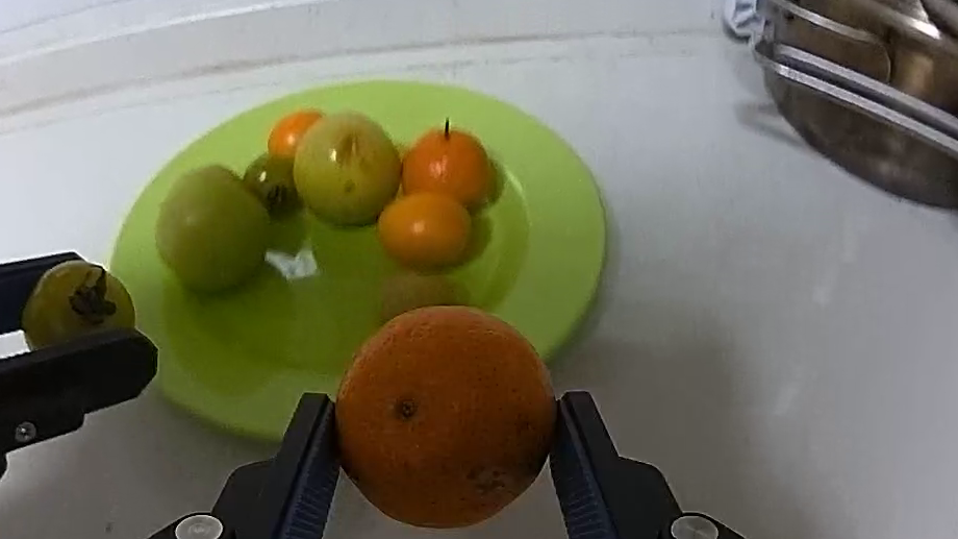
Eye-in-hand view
**Question:** Compare the lime green plate with the orange located at x=444, y=405: which one is closer to the camera?
a: the lime green plate
b: the orange
**Answer:** b

**Question:** Do you know how wide the orange located at x=444, y=405 is?
a: 4 cm
b: 2 cm
**Answer:** a

